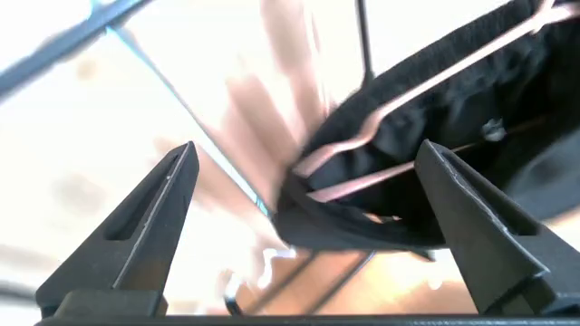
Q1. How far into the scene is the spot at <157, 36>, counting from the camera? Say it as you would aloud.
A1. Five hundred forty-three millimetres.

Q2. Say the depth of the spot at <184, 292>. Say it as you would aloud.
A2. One thousand ninety-four millimetres.

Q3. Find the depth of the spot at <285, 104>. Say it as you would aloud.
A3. Eight hundred sixty-nine millimetres.

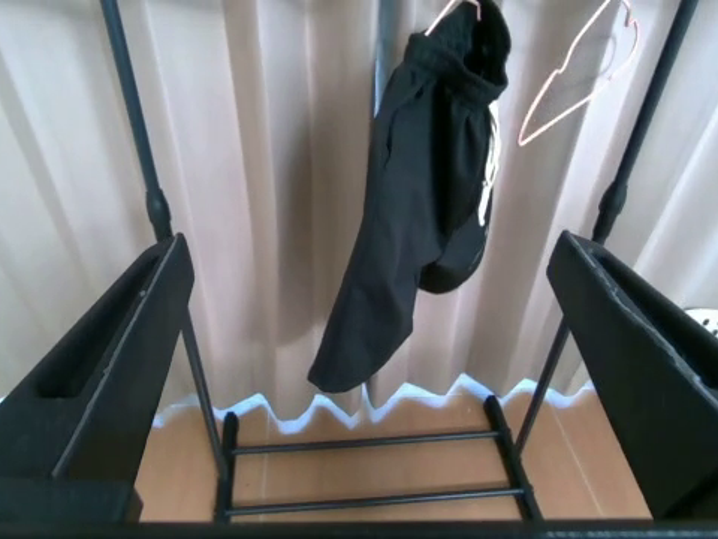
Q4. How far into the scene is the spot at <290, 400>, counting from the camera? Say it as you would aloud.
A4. One thousand three hundred seventy-four millimetres.

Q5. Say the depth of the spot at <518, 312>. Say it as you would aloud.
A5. One thousand two hundred forty-eight millimetres.

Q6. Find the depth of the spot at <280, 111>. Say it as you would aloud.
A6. Eight hundred seventy-three millimetres.

